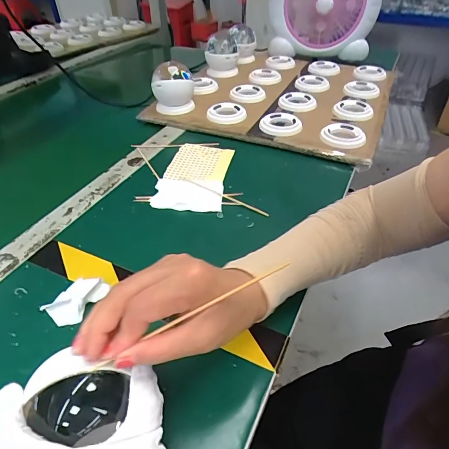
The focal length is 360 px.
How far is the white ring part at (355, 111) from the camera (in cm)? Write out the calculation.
Edges: (333, 108), (373, 112)
Real size ≈ 7.8 cm
Apparent size = √((373 − 333)² + (112 − 108)²) = 40 px
Distance from the camera = focal length × real size / apparent size = 360 × 7.8 / 40 = 70.2 cm
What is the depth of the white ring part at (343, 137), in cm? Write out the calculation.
Edges: (320, 132), (366, 140)
Real size ≈ 7.8 cm
Apparent size = √((366 − 320)² + (140 − 132)²) = 47 px
Distance from the camera = focal length × real size / apparent size = 360 × 7.8 / 47 = 59.7 cm
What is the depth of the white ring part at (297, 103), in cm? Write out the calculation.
Edges: (277, 102), (316, 102)
Real size ≈ 7.7 cm
Apparent size = 316 − 277 = 39 px
Distance from the camera = focal length × real size / apparent size = 360 × 7.7 / 39 = 71.1 cm
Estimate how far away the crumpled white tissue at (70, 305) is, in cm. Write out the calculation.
Edges: (53, 322), (106, 283)
Real size ≈ 6.5 cm
Apparent size = √((106 − 53)² + (322 − 283)²) = 66 px
Distance from the camera = focal length × real size / apparent size = 360 × 6.5 / 66 = 35.5 cm
